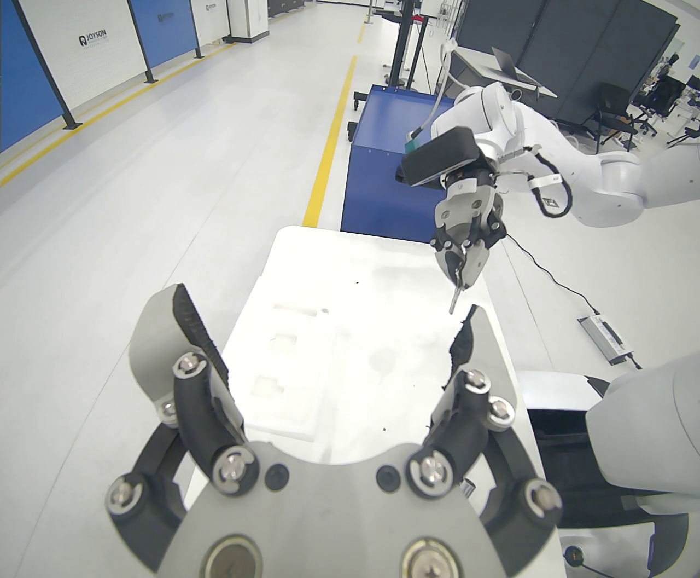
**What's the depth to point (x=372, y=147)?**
68.1 centimeters

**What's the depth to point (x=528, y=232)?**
192.1 centimeters

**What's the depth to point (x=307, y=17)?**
621.2 centimeters

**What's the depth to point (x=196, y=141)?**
228.2 centimeters

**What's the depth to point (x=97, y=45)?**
236.2 centimeters

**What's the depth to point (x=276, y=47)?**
460.5 centimeters

